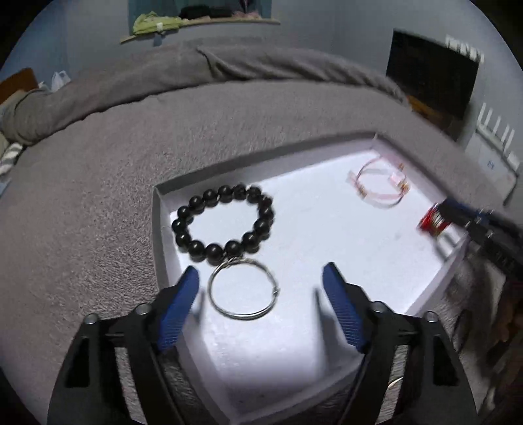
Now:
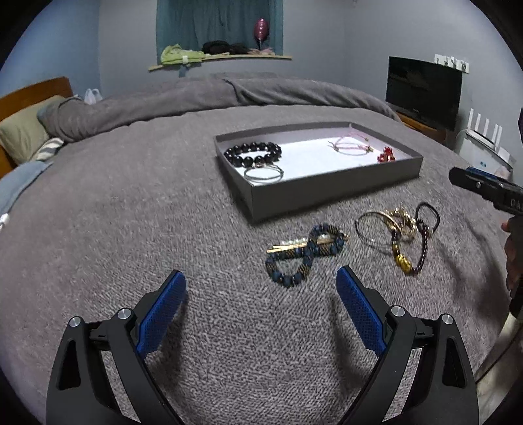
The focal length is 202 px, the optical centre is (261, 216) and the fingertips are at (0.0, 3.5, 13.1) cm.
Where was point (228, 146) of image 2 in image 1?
[181, 202]
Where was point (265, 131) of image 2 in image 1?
[245, 163]
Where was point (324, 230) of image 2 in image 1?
out of view
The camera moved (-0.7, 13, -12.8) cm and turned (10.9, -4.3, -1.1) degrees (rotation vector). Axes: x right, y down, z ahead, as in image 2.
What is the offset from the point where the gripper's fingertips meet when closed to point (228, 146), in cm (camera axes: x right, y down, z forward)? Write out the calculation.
Same point in image 1: (181, 202)
Lens distortion: small
Corrected for the turn = (181, 202) rotated by (-10.9, 4.3, 1.1) degrees = (198, 239)
Shift in y = 239 - 146 = 93 px
Pixels from centre = 239 - 216 = 23 px
Depth = (focal length * move down - pixels from centre * move ahead) / shift = (202 * 13 - 23 * (-12.8)) / 93 = (2626 - (-294.4)) / 93 = 2920.4 / 93 = 31.4 cm
Right of the camera ~ -5.3 cm
Down from the camera ~ -11.4 cm
Offset = (right, down, depth) - fingertips = (-5.3, -11.4, 31.4) - (0.0, 3.5, 13.1) = (-5.3, -14.9, 18.3) cm
Would the fingertips close on that exact spot? no
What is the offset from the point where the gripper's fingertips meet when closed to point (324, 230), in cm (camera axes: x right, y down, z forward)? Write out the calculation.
Same point in image 1: out of view, so can't triangulate
Depth by eye ~ 16.0 cm
Right of the camera ~ 5.2 cm
Down from the camera ~ 1.2 cm
Offset = (right, down, depth) - fingertips = (5.2, 1.2, 16.0) - (0.0, 3.5, 13.1) = (5.2, -2.3, 2.9) cm
Would the fingertips close on that exact spot? no
